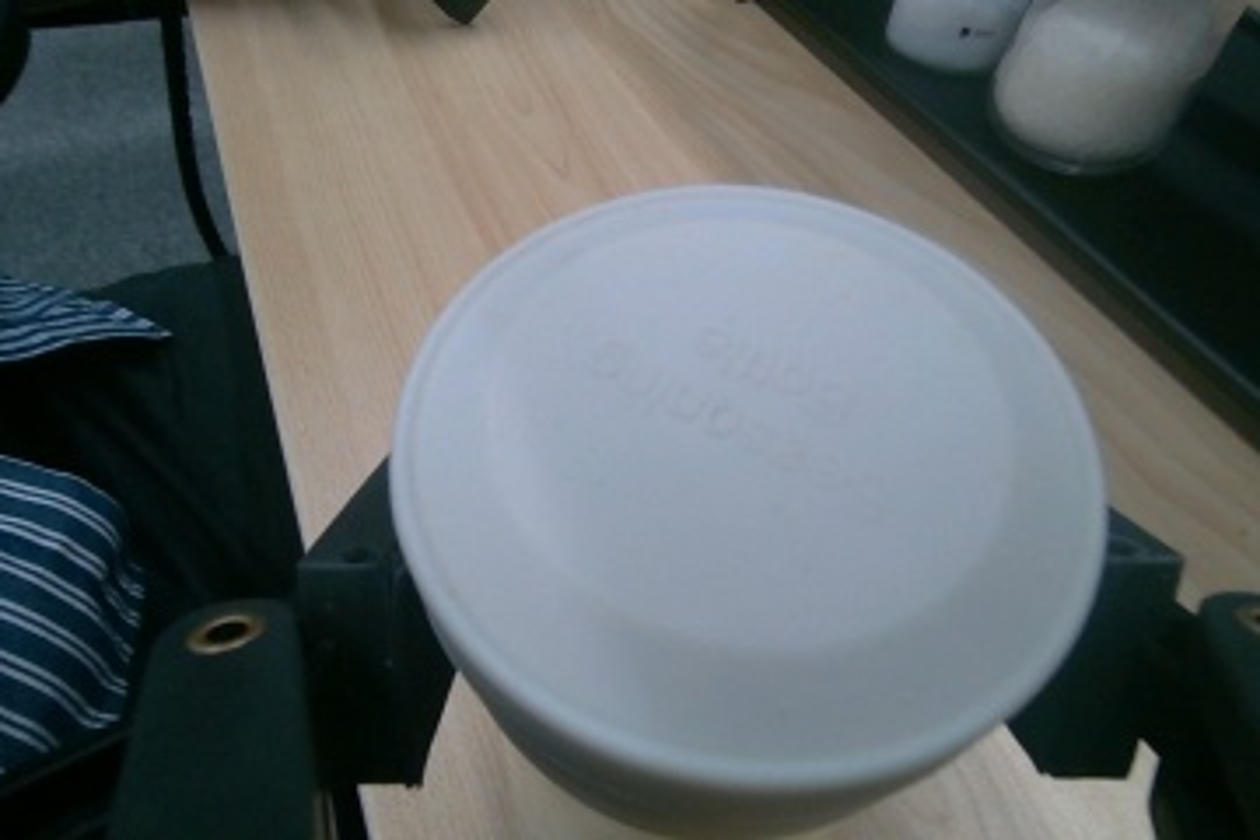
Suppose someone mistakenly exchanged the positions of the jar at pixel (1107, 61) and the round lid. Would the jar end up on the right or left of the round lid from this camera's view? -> left
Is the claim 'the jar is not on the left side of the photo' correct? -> yes
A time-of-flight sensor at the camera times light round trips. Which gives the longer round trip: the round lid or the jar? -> the jar
